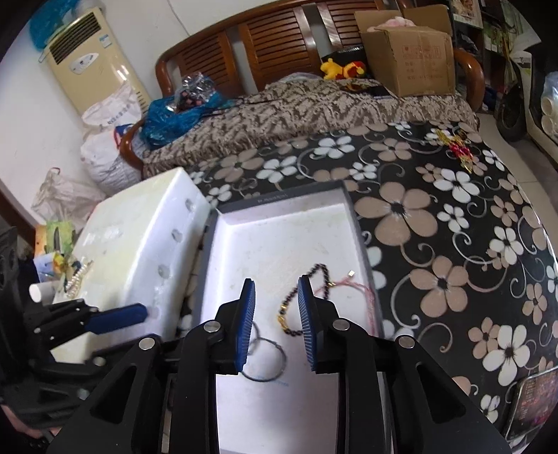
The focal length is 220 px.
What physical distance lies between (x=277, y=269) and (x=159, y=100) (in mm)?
1303

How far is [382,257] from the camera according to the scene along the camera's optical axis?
21.3 centimetres

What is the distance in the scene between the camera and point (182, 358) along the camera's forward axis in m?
0.06

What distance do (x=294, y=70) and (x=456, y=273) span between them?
46.76 inches

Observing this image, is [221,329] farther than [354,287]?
No

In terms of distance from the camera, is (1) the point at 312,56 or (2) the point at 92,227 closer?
(2) the point at 92,227

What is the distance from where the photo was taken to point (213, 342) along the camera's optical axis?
0.228 feet

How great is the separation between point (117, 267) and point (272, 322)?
0.19 metres

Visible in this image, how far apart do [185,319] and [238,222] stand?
14.8cm

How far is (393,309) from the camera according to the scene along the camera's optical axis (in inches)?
6.97

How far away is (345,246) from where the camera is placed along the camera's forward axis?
9.11 inches

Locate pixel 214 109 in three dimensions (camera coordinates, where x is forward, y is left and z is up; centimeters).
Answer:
(107.6, 36.4, 66.9)

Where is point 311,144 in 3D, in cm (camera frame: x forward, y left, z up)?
(37.9, -6.0, 15.2)

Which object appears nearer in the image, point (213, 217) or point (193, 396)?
point (193, 396)

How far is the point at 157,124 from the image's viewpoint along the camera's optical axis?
930 mm

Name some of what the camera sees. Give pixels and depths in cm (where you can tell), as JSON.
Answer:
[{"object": "white foam block", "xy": [136, 245], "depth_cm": 20.9}, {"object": "cardboard box", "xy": [409, 57]}, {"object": "shallow white-lined box", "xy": [278, 241], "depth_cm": 26.2}, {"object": "pearl chain", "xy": [78, 279]}, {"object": "phone", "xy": [537, 398]}, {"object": "pink cord bracelet", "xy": [365, 290]}]

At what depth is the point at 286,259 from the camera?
24.4cm

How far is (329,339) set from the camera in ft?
0.24
